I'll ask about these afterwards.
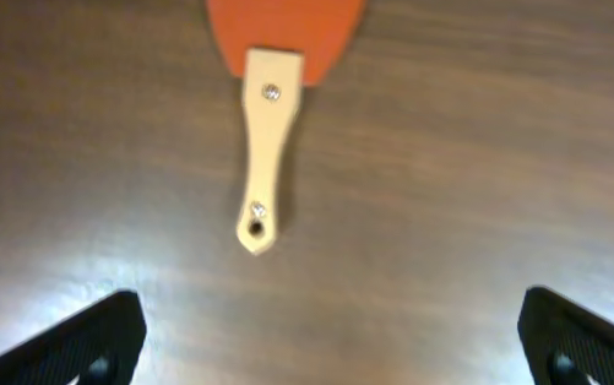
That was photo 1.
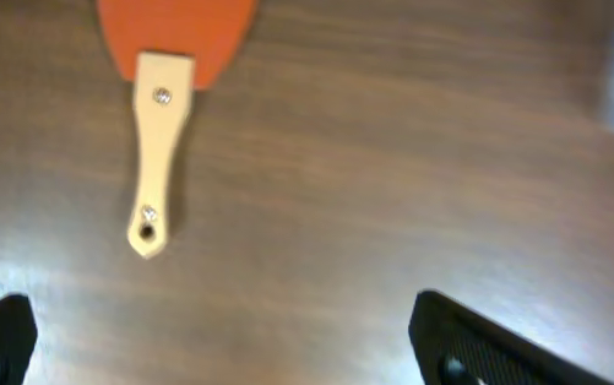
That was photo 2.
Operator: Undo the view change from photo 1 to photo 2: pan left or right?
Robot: left
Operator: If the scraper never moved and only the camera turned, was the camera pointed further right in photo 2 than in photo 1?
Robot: yes
